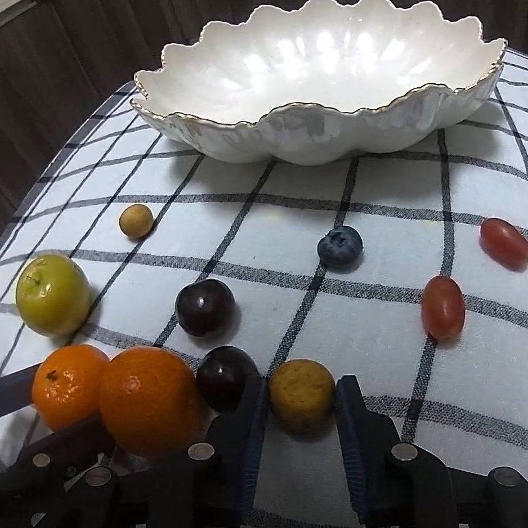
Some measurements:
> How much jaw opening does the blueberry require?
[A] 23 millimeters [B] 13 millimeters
[A]
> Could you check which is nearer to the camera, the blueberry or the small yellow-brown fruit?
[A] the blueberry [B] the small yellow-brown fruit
[B]
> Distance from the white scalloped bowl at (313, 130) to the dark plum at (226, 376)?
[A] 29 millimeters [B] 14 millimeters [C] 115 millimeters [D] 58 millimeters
[C]
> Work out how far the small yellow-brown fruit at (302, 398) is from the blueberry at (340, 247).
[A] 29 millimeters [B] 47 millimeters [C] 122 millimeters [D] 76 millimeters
[D]
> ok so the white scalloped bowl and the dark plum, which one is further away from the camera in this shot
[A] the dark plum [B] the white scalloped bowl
[B]
